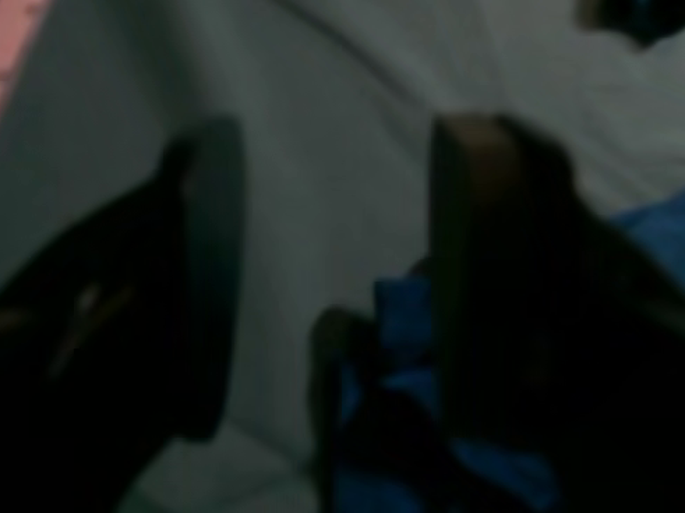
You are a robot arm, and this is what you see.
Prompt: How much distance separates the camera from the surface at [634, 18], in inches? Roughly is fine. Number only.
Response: 14

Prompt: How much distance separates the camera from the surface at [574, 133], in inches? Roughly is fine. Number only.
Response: 13

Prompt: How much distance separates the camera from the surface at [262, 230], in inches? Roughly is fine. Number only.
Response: 10

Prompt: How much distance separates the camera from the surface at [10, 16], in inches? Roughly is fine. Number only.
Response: 8

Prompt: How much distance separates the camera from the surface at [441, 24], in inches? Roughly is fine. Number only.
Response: 12

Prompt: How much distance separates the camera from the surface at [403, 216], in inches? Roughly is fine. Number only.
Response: 11

